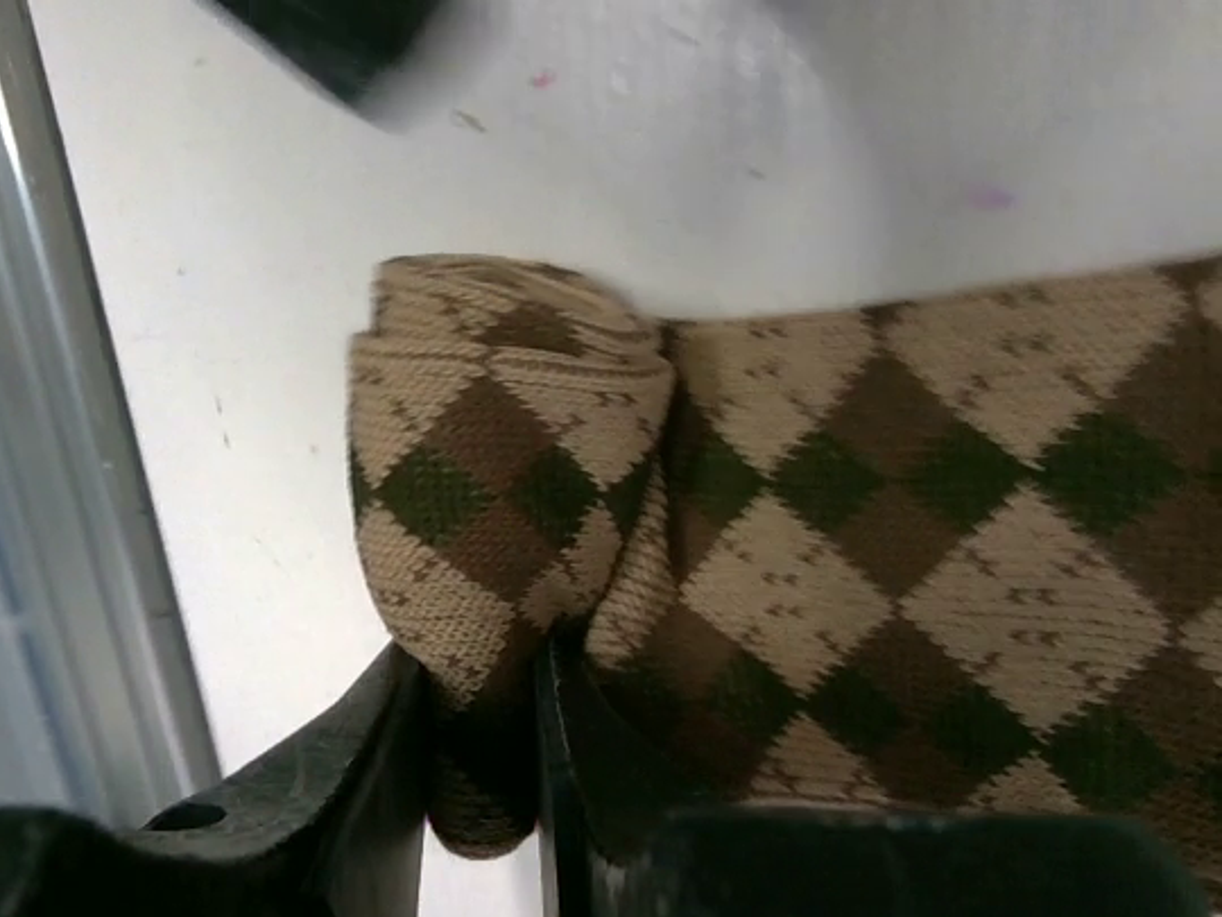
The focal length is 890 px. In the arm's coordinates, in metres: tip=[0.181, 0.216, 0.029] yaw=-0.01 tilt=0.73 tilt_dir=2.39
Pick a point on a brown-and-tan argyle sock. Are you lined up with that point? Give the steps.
Brown-and-tan argyle sock: pixel (888, 555)
Going straight down, the gripper lands at: (550, 602)
Error right in the image ≈ 0.058 m
Error up in the image ≈ 0.028 m
Image right, in the arm's axes = (cos(yaw), sin(yaw)) = (cos(-0.01), sin(-0.01)) = (1.000, -0.010)
Image up, in the arm's axes = (-sin(yaw), cos(yaw)) = (0.010, 1.000)
Move = error right × image right + error up × image up = 0.058 × (1.000, -0.010) + 0.028 × (0.010, 1.000) = (0.058, 0.027) m
New position = tip + move = (0.181, 0.216) + (0.058, 0.027) = (0.239, 0.243) m
Length of the move = √(0.058² + 0.027²) = 0.064 m
Lined up (within 0.02 m)? 0.064 ≥ 0.02, so no
